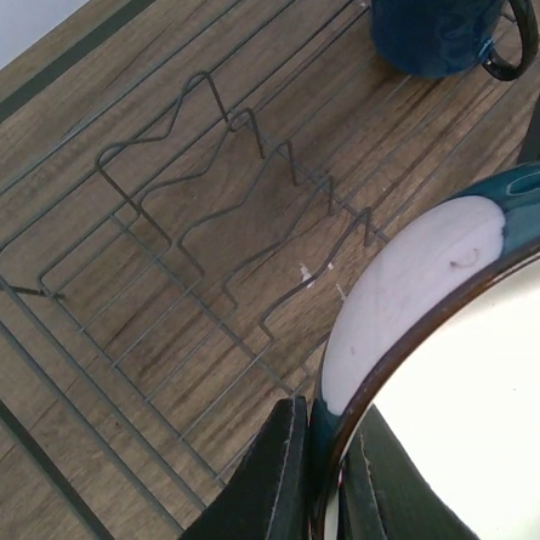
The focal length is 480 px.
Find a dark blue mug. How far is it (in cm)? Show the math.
Position in the image: (437, 6)
Endpoints: (371, 19), (535, 19)
Size in the image = 535 - 371 = 164 px
Physical size ~ 10.2 cm
Depth = focal length * physical size / size in the image = 480 * 10.2 / 164 = 29.9 cm
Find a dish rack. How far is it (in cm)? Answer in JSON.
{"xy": [174, 279], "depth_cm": 31.5}
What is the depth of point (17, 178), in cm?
33.6
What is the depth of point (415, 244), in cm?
8.3
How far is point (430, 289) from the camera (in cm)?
7.0
